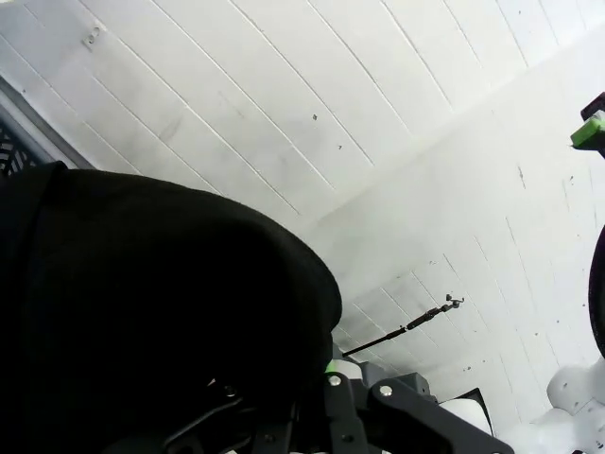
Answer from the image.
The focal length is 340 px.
The point at 489,191 lies at roughly 1.31 m from the camera.
The point at 478,245 lies at roughly 1.48 m from the camera.
The range from the camera to the point at 527,78 is 1.01 m.
The estimated distance from the point at 478,245 to the point at 489,191 is 0.30 m.
As the crow flies, the point at 216,178 to the point at 482,113 is 1.10 m.
The 3D distance between the point at 527,78 and the point at 455,149 comes to 0.43 m.
